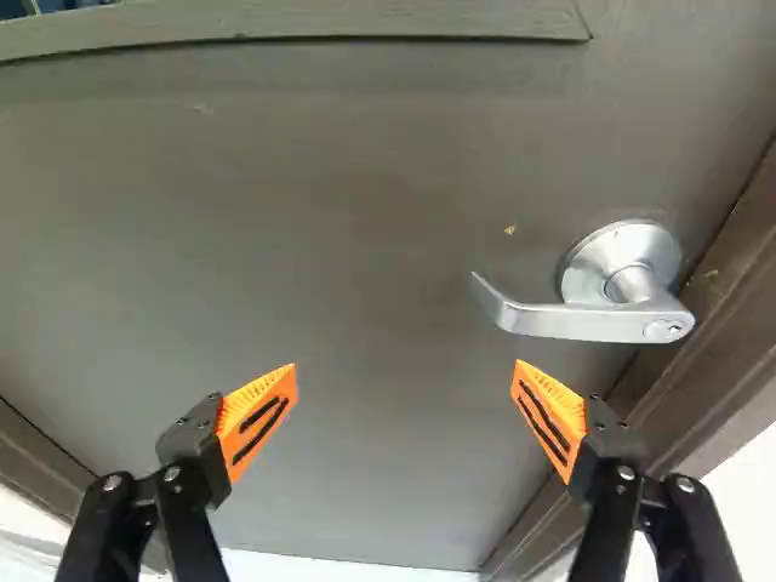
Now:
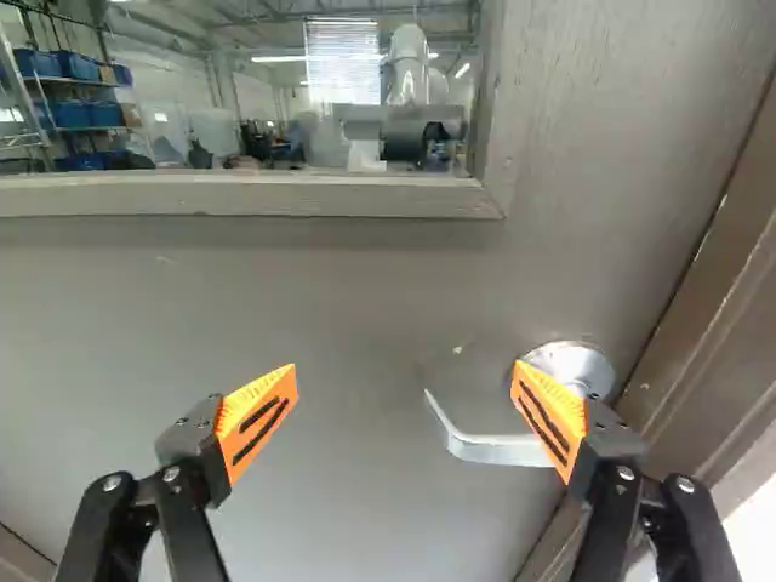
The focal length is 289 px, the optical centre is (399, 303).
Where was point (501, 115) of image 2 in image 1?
out of view
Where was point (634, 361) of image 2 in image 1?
[702, 248]
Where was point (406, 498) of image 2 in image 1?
[441, 405]
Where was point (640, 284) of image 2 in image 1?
[722, 148]
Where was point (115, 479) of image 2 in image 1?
on the gripper
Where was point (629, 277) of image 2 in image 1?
[712, 138]
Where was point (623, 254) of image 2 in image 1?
[708, 108]
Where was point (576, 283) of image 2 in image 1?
[653, 145]
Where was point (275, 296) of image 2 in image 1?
[326, 163]
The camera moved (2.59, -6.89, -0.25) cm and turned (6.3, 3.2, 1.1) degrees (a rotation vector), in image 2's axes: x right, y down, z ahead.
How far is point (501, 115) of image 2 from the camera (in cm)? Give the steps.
Same point in image 1: out of view, so can't triangulate
Estimated depth ≈ 15.3 cm
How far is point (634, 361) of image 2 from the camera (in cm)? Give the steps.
Same point in image 1: (702, 248)
Lens distortion: too large to triangulate
Estimated depth ≈ 23.2 cm
